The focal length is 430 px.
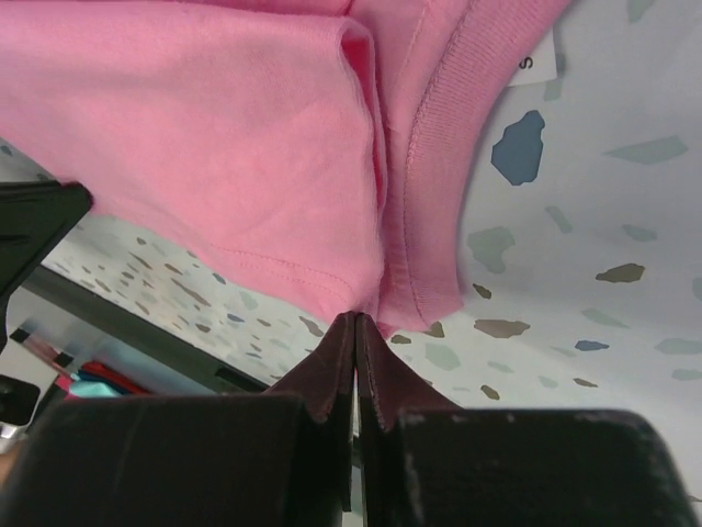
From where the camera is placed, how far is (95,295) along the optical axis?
41.5 cm

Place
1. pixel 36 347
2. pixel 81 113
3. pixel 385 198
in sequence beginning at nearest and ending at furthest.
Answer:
pixel 385 198
pixel 81 113
pixel 36 347

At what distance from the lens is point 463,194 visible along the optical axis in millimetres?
126

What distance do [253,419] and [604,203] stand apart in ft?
0.349

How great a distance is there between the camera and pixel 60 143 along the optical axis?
7.35 inches

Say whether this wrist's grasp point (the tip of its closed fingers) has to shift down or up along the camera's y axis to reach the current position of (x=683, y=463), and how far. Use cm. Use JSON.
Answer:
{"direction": "down", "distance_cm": 6.8}

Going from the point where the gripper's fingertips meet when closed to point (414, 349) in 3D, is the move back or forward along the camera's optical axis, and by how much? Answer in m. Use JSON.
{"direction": "forward", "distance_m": 0.066}

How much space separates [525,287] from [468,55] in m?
0.081

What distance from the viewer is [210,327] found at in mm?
336

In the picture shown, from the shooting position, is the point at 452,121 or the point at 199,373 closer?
the point at 452,121

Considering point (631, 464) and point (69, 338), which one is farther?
point (69, 338)

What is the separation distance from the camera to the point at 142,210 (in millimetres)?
204

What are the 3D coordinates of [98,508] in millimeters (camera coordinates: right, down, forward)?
(-18, 17, 30)

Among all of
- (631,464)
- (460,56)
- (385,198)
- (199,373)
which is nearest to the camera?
(631,464)

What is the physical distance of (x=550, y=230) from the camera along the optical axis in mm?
122

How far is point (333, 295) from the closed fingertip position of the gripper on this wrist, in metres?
0.026

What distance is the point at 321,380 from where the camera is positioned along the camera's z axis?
87 millimetres

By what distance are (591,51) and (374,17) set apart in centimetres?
4.5

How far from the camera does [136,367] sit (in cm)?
61.8

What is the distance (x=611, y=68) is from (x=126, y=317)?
1.462 feet

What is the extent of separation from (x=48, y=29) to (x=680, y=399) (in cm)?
23.9

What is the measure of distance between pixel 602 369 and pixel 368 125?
0.419 ft

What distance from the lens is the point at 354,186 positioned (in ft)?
0.406

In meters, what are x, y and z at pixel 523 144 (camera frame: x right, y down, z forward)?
(0.040, -0.031, 0.105)

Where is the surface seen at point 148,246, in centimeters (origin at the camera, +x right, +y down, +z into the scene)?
(-12.8, -1.5, 26.1)

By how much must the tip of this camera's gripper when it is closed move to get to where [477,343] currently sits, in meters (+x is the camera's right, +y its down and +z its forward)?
(0.052, 0.013, 0.035)
